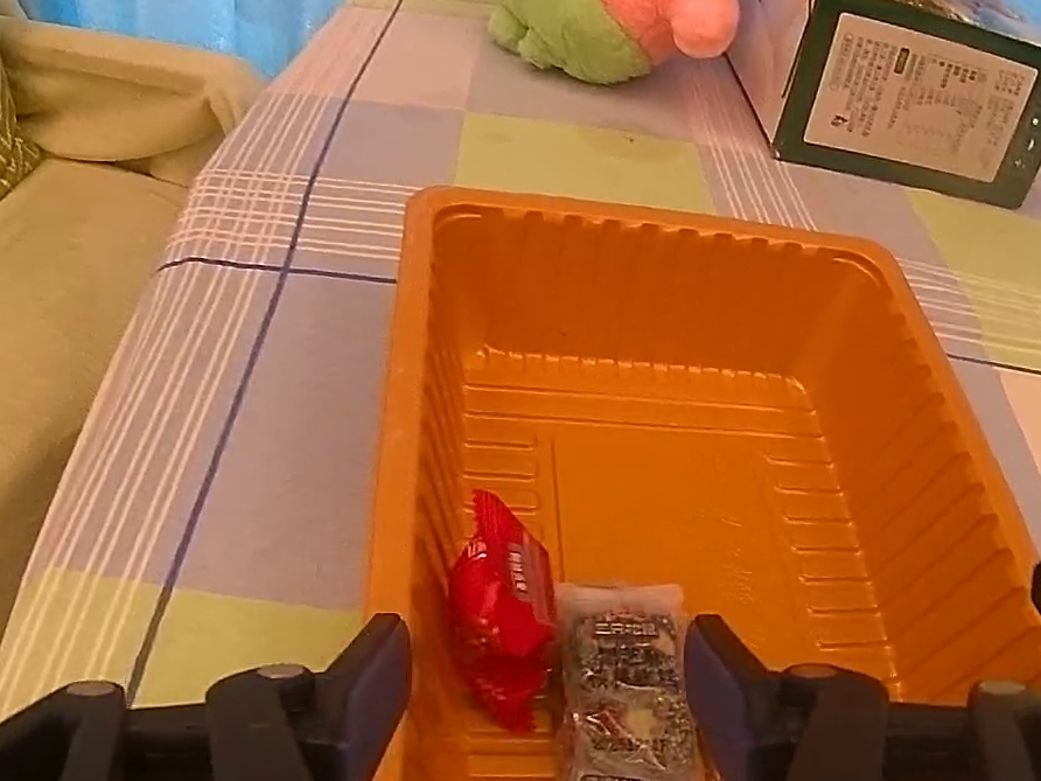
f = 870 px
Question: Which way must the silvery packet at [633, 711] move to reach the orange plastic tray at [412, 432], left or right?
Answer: Left.

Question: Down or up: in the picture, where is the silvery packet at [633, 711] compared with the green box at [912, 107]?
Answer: Down.

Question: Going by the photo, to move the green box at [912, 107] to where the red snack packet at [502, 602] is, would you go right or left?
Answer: Left.

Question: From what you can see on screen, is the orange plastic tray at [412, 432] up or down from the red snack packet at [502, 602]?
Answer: Up.

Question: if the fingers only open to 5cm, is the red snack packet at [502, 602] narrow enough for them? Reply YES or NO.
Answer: YES.

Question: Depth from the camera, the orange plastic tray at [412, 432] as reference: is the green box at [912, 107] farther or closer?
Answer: Farther.

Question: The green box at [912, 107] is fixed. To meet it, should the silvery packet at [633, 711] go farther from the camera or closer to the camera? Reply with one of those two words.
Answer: Farther.

